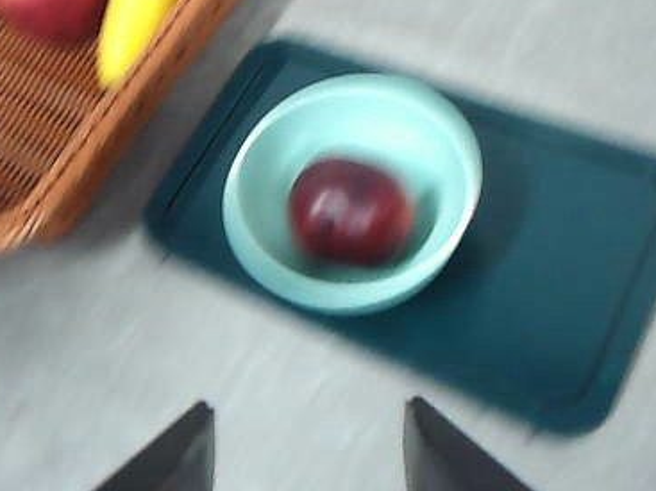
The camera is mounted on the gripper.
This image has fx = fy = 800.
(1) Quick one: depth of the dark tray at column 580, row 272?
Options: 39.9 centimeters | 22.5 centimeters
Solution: 39.9 centimeters
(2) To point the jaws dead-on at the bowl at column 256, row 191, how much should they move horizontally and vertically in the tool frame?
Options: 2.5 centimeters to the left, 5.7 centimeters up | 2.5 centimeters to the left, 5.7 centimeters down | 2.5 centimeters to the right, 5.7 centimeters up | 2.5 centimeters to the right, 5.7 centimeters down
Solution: 2.5 centimeters to the left, 5.7 centimeters down
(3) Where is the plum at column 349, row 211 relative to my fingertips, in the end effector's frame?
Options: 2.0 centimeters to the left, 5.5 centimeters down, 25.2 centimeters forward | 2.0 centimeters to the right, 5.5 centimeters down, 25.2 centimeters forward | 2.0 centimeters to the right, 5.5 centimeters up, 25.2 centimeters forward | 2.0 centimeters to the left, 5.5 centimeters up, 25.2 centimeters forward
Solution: 2.0 centimeters to the right, 5.5 centimeters down, 25.2 centimeters forward
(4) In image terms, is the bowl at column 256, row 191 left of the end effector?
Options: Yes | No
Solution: Yes
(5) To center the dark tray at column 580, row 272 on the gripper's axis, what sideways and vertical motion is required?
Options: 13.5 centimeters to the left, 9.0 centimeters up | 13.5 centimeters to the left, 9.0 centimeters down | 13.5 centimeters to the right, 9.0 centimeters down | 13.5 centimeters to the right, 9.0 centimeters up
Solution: 13.5 centimeters to the right, 9.0 centimeters down
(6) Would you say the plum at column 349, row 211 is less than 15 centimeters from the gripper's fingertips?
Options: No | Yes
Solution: No
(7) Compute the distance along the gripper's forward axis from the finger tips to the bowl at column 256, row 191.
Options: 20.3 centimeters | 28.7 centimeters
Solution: 28.7 centimeters
